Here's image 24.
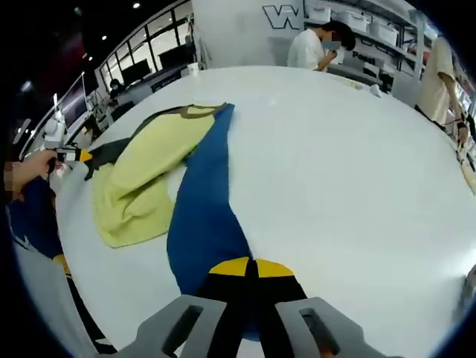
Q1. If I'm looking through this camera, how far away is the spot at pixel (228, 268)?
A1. The camera is 9.1 cm from the spot at pixel (228, 268).

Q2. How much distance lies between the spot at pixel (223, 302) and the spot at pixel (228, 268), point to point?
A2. It comes to 3.5 cm.

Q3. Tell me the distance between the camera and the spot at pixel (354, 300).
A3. Approximately 8.7 cm.

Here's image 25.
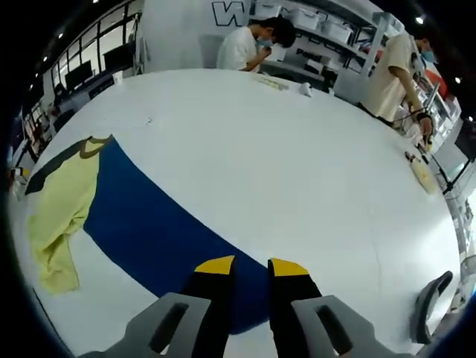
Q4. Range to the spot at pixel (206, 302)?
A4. Around 5.4 cm.

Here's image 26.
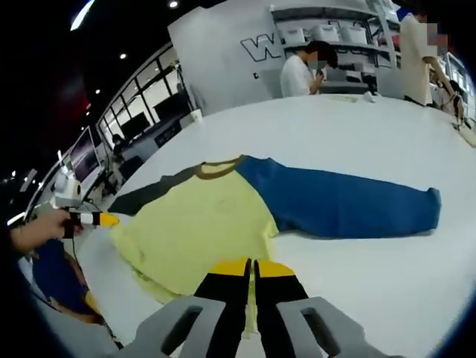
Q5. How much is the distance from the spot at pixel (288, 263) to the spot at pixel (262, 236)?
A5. About 3.6 cm apart.

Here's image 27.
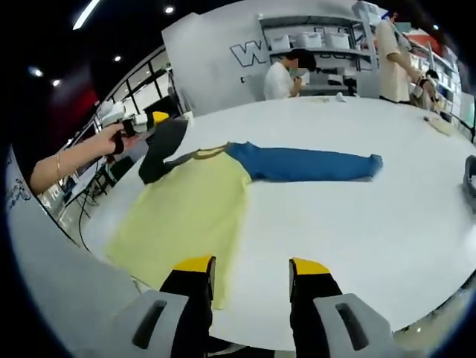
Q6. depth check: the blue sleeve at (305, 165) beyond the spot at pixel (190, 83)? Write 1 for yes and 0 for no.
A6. 0

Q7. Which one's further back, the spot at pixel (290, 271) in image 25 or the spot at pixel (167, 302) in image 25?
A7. The spot at pixel (290, 271) in image 25, I'd say.

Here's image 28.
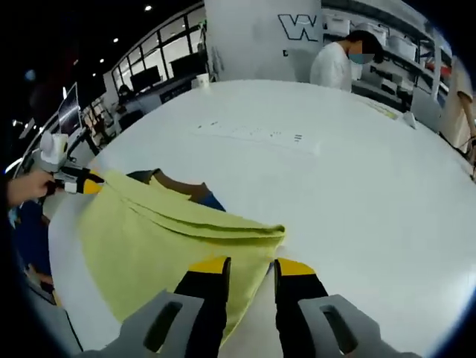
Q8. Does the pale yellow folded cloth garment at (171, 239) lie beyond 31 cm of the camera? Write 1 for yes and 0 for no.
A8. 0

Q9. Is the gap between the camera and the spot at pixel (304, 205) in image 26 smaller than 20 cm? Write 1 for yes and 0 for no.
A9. 1

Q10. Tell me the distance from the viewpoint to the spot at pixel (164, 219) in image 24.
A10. Close to 16.7 cm.

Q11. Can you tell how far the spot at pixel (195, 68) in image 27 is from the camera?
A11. Maybe 220.5 cm.

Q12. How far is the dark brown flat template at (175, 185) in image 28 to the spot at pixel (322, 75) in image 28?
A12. Somewhere around 99.3 cm.

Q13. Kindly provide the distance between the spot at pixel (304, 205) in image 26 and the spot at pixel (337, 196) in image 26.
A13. About 4.1 cm.

